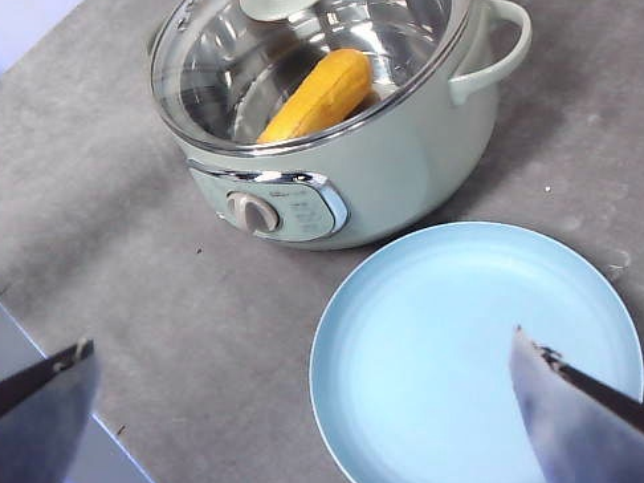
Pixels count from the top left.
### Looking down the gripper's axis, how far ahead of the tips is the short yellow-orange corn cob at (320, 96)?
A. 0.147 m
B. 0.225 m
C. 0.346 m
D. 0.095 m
C. 0.346 m

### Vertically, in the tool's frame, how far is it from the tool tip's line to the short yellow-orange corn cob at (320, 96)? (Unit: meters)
up: 0.011 m

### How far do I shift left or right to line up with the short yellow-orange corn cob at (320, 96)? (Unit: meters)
right: 0.009 m

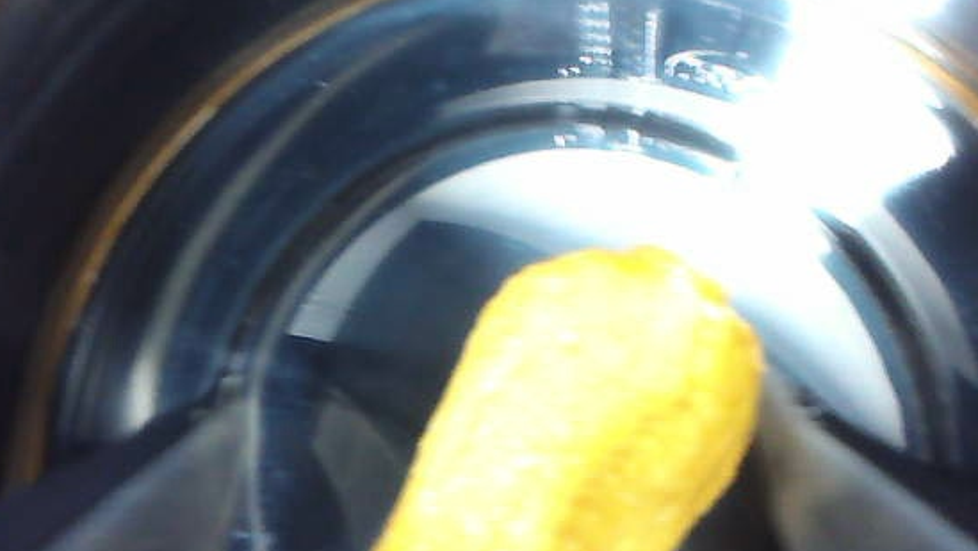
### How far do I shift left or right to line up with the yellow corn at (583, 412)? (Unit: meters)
right: 0.010 m

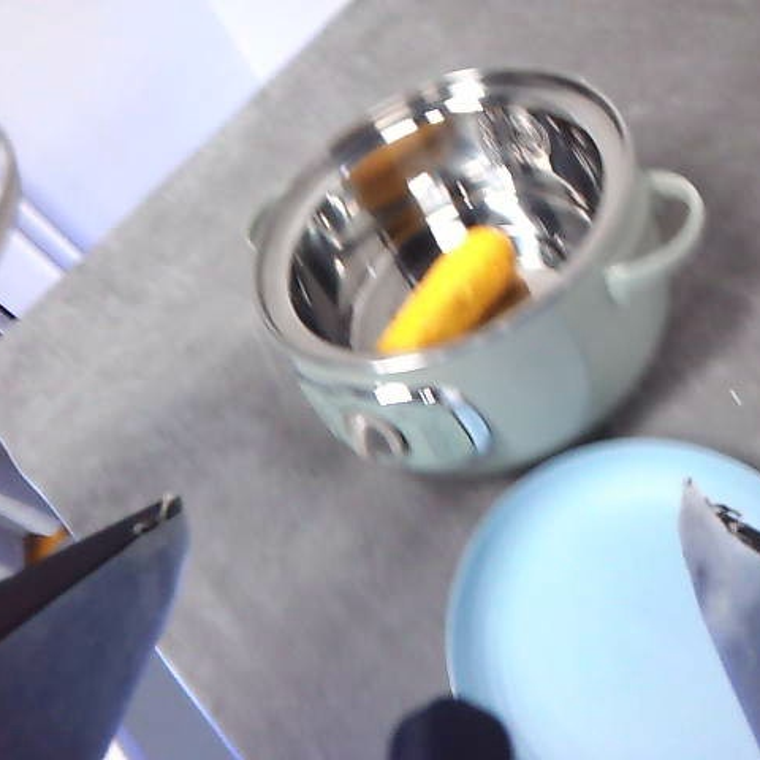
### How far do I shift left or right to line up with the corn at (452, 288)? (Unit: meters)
right: 0.008 m

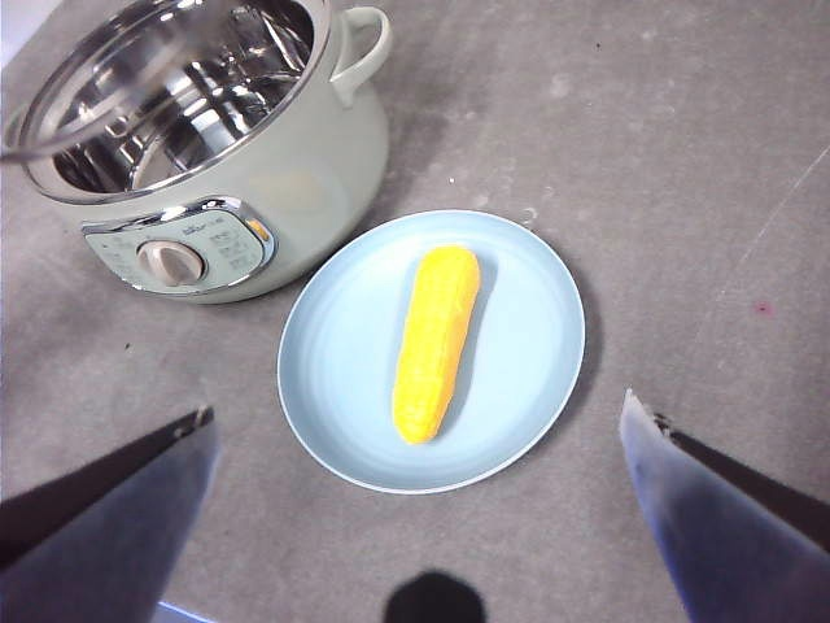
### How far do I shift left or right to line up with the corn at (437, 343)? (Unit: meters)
right: 0.008 m

